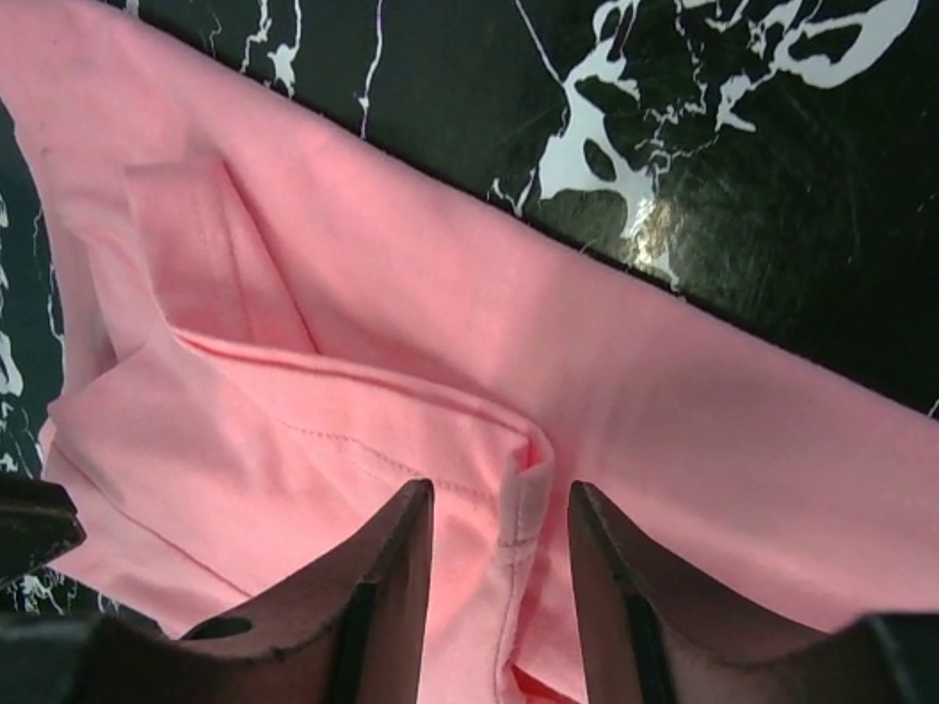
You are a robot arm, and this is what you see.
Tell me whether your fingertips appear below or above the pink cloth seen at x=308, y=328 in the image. below
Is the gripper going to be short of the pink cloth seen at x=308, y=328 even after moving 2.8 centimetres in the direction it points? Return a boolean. true
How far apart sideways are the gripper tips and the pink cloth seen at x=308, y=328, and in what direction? 0.053 metres left
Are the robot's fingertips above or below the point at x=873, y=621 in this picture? above
